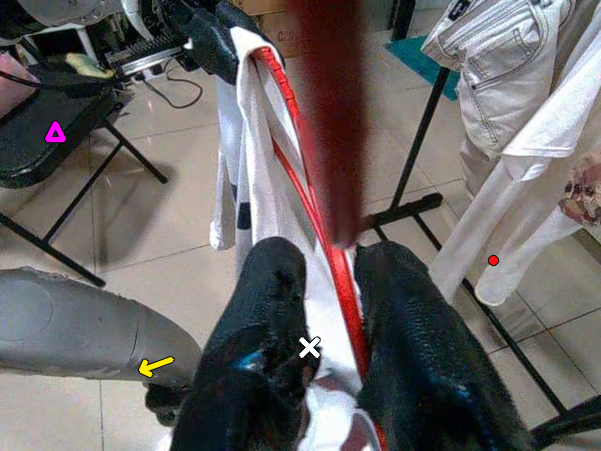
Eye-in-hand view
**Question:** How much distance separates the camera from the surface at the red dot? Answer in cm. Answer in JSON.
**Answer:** {"answer_cm": 72.2}

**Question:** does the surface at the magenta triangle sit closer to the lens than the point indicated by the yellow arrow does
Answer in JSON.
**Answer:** {"answer": false}

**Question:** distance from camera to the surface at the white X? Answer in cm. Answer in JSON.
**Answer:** {"answer_cm": 7.2}

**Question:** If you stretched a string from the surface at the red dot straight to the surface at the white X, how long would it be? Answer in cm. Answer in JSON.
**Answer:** {"answer_cm": 75.1}

